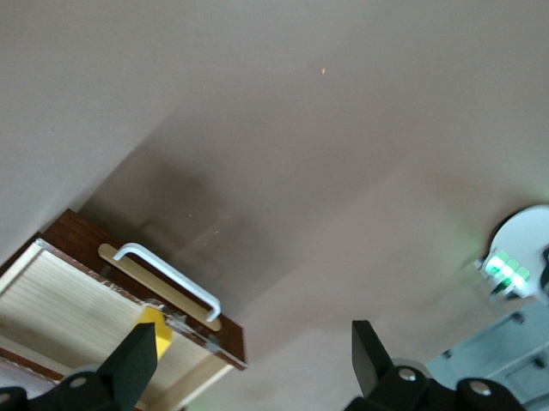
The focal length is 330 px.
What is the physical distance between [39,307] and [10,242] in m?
0.16

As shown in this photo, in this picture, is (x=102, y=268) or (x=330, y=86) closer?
(x=102, y=268)

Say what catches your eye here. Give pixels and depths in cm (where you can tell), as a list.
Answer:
- drawer (77, 307): 48.3 cm
- handle (172, 275): 44.4 cm
- block (157, 329)

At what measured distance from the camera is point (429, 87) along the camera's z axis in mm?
506

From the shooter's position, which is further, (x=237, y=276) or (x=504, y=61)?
(x=237, y=276)

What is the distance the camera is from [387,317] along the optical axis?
28.87 inches

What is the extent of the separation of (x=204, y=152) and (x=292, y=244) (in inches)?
9.11

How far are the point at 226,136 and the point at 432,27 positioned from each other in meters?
0.34

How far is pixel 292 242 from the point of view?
61.7cm

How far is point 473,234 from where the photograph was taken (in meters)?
0.65

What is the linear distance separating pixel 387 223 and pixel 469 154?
18.2cm

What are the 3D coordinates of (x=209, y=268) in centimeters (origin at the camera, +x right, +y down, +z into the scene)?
(-12.3, 12.0, 62.7)

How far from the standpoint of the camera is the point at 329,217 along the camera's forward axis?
599 mm

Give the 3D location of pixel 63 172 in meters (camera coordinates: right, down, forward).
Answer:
(-0.329, -0.052, 0.516)

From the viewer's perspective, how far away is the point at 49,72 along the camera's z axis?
17.78 inches

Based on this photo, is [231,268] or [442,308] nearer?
[231,268]

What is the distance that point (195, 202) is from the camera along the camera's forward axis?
1.842 ft

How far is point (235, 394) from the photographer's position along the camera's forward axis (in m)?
0.81
